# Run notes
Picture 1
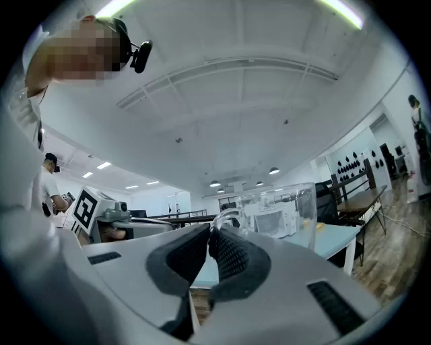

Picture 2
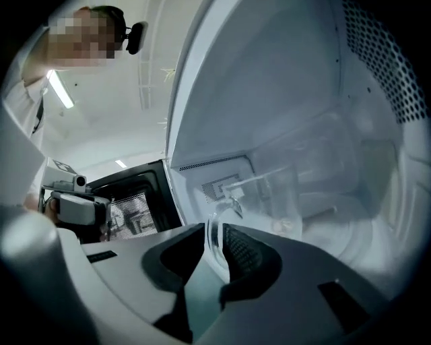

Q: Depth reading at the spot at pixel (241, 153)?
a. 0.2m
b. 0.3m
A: b. 0.3m
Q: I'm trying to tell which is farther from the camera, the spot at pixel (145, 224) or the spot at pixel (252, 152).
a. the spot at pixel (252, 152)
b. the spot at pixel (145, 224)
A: a. the spot at pixel (252, 152)
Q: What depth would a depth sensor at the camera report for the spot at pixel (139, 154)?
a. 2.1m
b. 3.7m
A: a. 2.1m
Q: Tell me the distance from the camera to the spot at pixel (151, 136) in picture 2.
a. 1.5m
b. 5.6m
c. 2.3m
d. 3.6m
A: c. 2.3m
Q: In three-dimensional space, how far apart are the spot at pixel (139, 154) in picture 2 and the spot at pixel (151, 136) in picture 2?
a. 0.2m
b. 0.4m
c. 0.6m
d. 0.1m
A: c. 0.6m
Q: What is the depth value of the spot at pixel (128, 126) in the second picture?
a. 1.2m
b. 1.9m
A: b. 1.9m
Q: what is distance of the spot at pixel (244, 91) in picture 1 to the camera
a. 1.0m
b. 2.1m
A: b. 2.1m
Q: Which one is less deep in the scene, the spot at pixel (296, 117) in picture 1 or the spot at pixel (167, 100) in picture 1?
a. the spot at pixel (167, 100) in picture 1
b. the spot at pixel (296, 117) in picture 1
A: a. the spot at pixel (167, 100) in picture 1
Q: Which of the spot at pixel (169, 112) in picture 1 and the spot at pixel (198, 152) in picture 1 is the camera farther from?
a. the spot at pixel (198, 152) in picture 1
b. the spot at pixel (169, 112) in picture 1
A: a. the spot at pixel (198, 152) in picture 1
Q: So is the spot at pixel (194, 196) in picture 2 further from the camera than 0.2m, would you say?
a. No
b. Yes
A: b. Yes
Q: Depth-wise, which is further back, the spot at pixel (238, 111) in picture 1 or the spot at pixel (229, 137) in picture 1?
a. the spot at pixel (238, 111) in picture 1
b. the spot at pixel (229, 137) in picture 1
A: b. the spot at pixel (229, 137) in picture 1
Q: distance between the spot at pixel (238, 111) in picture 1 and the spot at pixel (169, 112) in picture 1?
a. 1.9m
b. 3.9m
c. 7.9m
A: a. 1.9m
